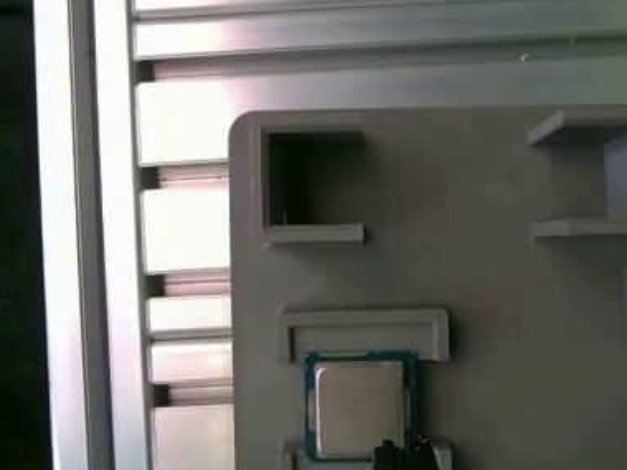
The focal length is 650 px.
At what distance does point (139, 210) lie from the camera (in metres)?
0.246

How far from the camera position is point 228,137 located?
0.787ft

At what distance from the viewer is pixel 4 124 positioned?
1152 millimetres

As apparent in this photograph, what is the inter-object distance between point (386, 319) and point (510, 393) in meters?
0.054

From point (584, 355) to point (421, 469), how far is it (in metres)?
0.110

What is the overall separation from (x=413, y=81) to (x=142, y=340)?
138 mm

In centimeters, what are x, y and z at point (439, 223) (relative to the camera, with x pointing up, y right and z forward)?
(0.4, 4.5, 23.1)

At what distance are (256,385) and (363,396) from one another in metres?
0.040

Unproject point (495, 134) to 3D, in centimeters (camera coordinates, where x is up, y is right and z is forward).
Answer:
(3.6, 6.6, 23.0)

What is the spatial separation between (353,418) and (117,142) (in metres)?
0.131

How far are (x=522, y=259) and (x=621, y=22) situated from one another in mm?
98

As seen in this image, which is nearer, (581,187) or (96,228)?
(581,187)

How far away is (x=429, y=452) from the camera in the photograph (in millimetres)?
156

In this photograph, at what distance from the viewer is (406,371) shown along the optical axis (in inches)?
8.63

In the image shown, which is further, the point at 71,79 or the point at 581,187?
the point at 71,79

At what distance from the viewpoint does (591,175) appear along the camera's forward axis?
0.227m

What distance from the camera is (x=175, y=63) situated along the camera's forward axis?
0.813 ft

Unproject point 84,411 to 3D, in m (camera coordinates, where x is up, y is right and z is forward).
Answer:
(-0.065, -0.083, 0.247)

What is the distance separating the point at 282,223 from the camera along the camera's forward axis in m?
0.220

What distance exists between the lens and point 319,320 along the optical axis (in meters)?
0.223
